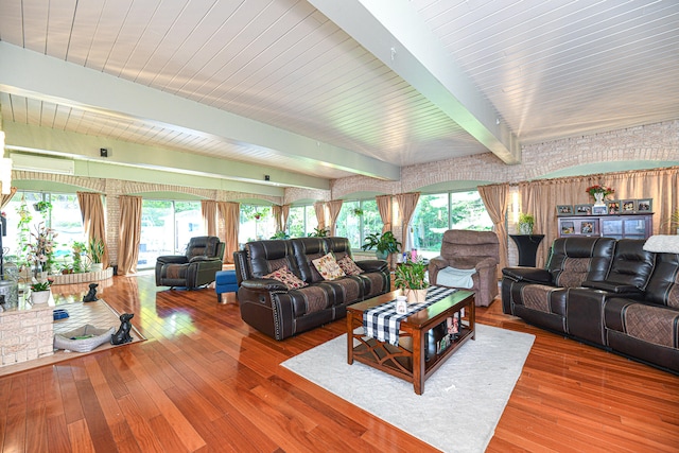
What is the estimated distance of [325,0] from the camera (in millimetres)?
1603

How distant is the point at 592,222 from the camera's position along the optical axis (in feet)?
15.9

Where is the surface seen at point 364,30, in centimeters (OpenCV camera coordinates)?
(16, -122, 181)

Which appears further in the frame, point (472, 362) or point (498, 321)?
point (498, 321)

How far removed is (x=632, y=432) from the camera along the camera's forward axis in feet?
5.54

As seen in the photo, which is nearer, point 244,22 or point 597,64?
point 244,22

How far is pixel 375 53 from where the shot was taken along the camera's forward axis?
205 cm

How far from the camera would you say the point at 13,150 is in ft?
18.0

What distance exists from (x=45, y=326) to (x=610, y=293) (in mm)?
5415

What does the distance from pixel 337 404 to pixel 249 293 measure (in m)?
1.71

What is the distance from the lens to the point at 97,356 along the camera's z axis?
2.79m

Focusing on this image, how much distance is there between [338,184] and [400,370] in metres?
7.56

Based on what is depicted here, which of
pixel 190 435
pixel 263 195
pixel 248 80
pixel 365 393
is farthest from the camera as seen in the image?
pixel 263 195

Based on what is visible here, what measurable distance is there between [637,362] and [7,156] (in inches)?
371

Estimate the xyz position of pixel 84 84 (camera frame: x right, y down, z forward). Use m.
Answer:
(-2.44, -1.36, 2.78)

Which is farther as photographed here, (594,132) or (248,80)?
(594,132)

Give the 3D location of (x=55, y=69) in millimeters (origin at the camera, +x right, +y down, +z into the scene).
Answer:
(-2580, -1427, 2645)

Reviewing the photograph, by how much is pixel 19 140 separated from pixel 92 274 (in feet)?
12.0

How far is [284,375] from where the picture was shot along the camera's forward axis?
7.82ft

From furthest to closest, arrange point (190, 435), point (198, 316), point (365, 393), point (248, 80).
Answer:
point (198, 316) > point (248, 80) > point (365, 393) > point (190, 435)

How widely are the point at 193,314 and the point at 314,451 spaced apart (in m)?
3.18

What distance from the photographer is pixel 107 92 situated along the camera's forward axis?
2910mm

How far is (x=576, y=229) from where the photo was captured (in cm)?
500
